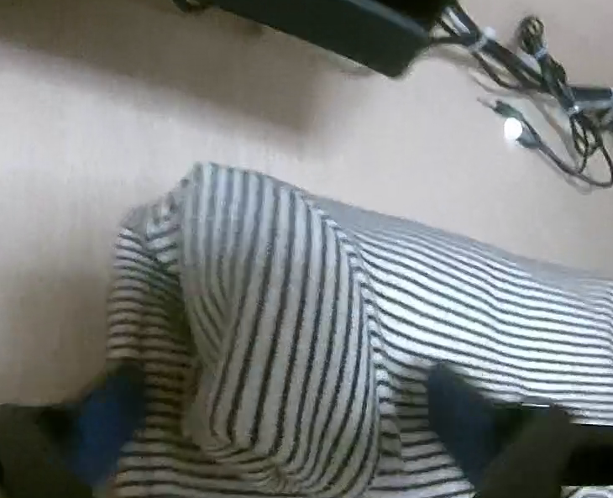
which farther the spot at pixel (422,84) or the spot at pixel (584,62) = spot at pixel (584,62)
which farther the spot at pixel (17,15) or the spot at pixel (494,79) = spot at pixel (494,79)
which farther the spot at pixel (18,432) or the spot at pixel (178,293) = spot at pixel (178,293)
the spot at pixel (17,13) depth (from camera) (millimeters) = 226
